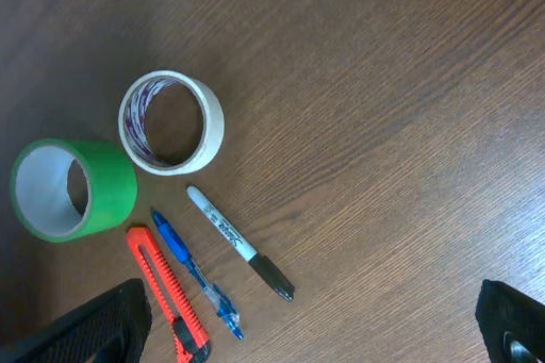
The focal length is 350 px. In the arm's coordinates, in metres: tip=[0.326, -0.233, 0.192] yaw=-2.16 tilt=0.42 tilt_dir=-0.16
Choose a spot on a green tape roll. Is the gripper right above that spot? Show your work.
Green tape roll: pixel (50, 218)
Going straight down, the gripper lands at: (361, 201)
Gap right in the image ≈ -0.283 m
Gap up in the image ≈ -0.021 m
Image right, in the arm's axes = (cos(yaw), sin(yaw)) = (cos(-2.16), sin(-2.16)) = (-0.556, -0.831)
Image up, in the arm's axes = (-sin(yaw), cos(yaw)) = (0.831, -0.556)
Move = gap right × image right + gap up × image up = -0.283 × (-0.556, -0.831) + (-0.021) × (0.831, -0.556) = (0.140, 0.247) m
Goal = tip + move = (0.326, -0.233) + (0.140, 0.247) = (0.466, 0.014) m
Length of the move = √(0.140² + 0.247²) = 0.284 m
Lined up (within 0.02 m)? 0.284 ≥ 0.02, so no
